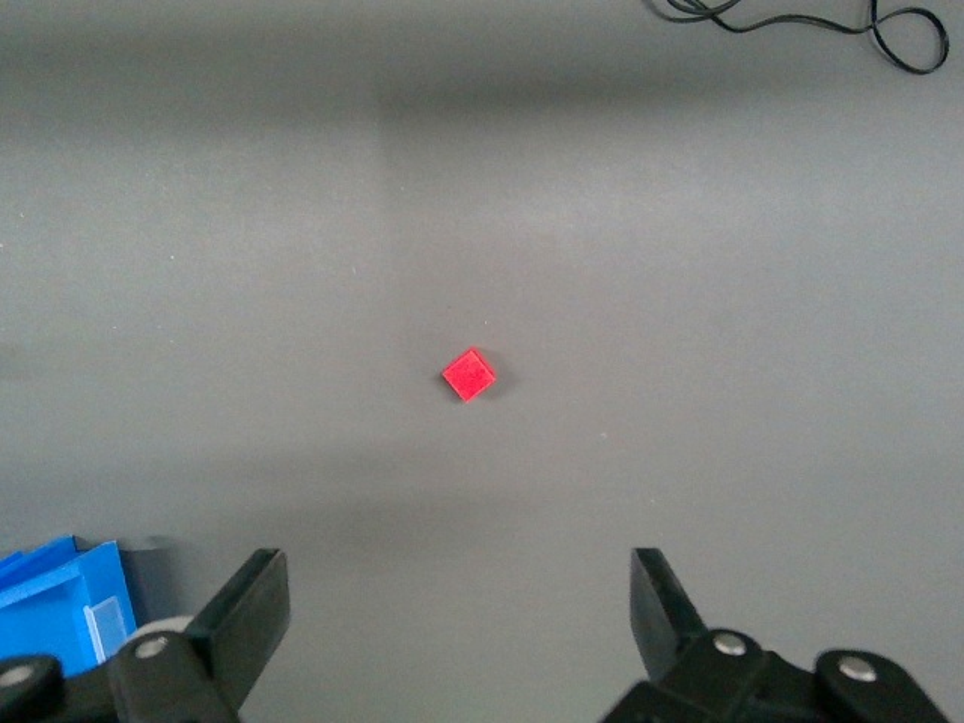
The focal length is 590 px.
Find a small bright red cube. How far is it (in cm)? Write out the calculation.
Position in the image: (470, 375)
Opposite edges: (452, 388), (486, 361)
Size in pixels = √((486 − 452)² + (388 − 361)²) = 43 px
Real size ≈ 4.3 cm
Depth = focal length × real size / size in pixels = 590 × 4.3 / 43 = 59.0 cm
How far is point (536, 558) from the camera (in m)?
0.604
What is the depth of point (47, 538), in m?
0.604
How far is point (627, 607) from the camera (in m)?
0.611
